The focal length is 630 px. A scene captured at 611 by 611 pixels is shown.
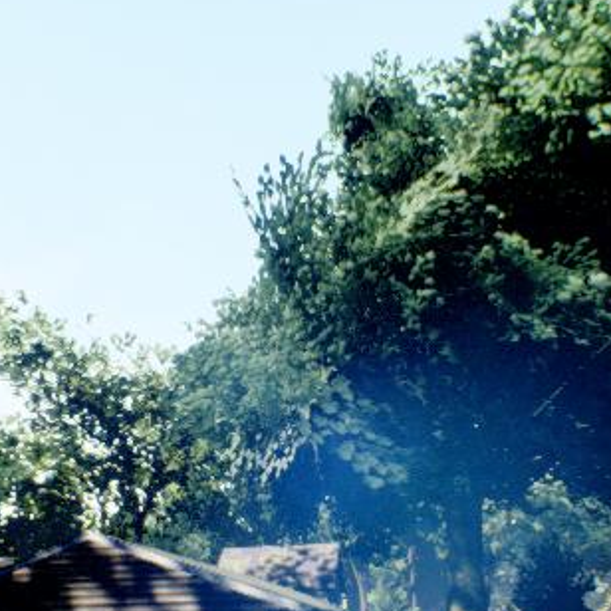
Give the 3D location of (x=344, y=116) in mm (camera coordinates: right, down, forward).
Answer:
(1440, -7069, 26482)

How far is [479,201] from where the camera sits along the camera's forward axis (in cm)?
1767

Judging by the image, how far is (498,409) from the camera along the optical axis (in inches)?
861

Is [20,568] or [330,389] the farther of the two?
[330,389]

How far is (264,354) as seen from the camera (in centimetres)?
2682

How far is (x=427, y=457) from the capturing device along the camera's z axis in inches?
750

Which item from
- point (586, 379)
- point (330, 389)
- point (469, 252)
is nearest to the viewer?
point (586, 379)

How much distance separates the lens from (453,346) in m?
23.0

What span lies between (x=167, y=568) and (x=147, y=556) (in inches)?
28.5

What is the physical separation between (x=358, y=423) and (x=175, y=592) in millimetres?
8432

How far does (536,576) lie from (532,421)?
18.5m

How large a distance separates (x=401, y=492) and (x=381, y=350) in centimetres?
706

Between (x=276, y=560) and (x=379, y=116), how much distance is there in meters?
44.3

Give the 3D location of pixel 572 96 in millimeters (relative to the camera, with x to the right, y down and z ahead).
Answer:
(6741, -5098, 17650)

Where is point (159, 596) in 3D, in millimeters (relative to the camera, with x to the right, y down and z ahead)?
(-4105, 8179, 16553)

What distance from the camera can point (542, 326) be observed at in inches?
654

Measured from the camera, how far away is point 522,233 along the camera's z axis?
1921 cm

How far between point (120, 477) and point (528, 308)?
29.8m

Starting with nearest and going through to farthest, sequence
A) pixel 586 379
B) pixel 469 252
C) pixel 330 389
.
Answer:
pixel 586 379, pixel 469 252, pixel 330 389

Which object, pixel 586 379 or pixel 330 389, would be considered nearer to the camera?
pixel 586 379

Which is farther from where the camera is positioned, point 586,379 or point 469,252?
point 469,252

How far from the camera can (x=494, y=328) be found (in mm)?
17069

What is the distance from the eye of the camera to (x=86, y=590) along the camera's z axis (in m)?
16.9
